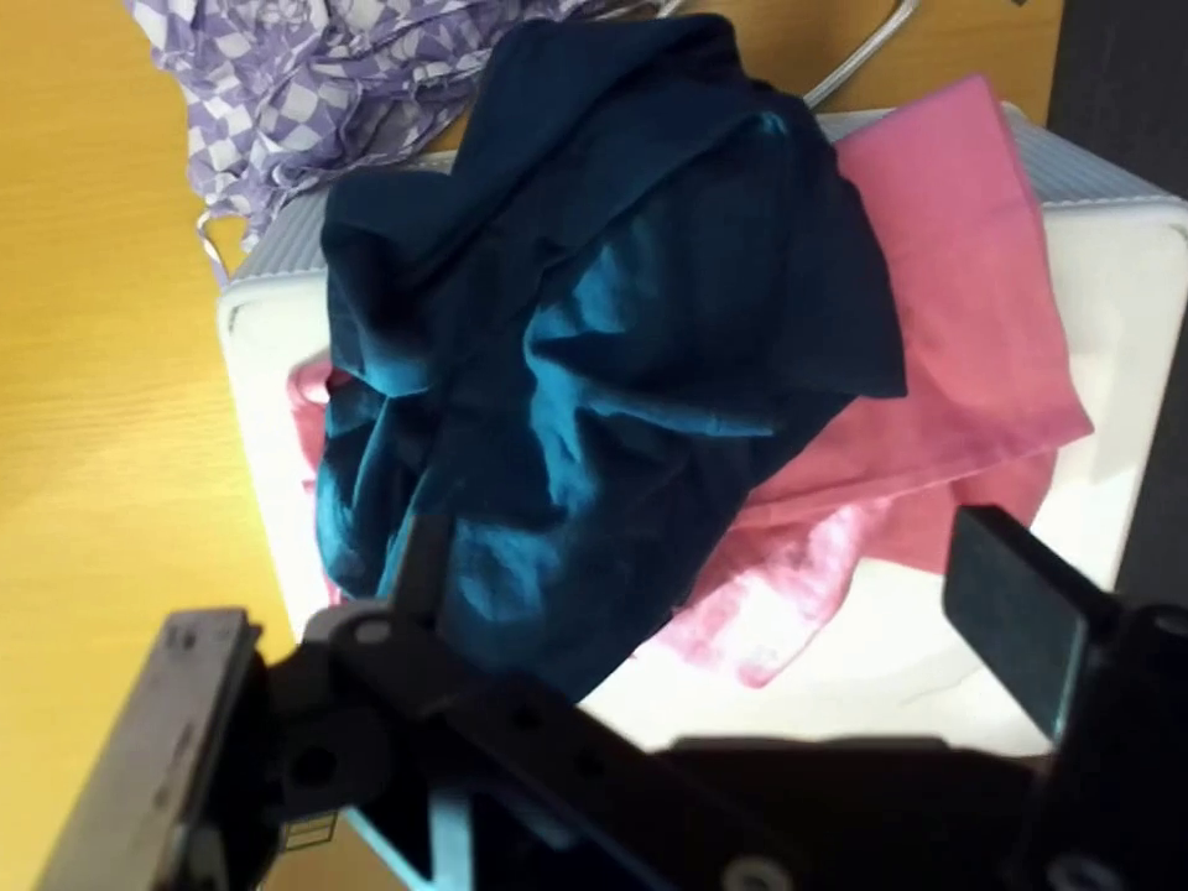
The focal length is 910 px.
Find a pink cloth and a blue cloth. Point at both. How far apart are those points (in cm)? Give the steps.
Pink cloth: at (973, 271), depth ~ 29.9 cm
Blue cloth: at (609, 321), depth ~ 28.0 cm
Offset in the image plane ~ 12.3 cm
Depth offset = 29.9 - 28.0 = 1.9 cm
Total distance = sqrt(offset in the image plane**2 + depth offset**2) = sqrt(12.3**2 + 1.9**2) = 12.4 cm
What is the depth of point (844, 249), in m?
0.283
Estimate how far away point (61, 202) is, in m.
0.481
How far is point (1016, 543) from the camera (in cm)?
14.2
